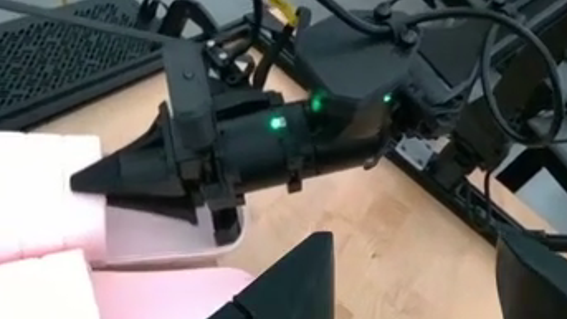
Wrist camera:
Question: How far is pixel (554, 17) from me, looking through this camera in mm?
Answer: 427 mm

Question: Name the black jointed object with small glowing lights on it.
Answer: a robot arm with a gripper

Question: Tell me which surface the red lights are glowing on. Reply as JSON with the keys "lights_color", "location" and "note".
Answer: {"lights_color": "green", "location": "on the black robot arm", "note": "The glowing lights are green, not red."}

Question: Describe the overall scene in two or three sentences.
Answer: A black robot arm with small green lights reaches across a light wooden surface toward pale pink objects and a shallow, translucent container on the left. The dark jaws of another gripper show at the bottom and right edges. A black perforated or mesh item sits in the upper left, and black cables loop around the upper right.

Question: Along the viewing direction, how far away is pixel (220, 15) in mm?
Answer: 2535 mm

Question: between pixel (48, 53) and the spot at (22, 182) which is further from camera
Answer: Pixel (48, 53)

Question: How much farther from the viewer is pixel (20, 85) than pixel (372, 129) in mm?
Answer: 559 mm

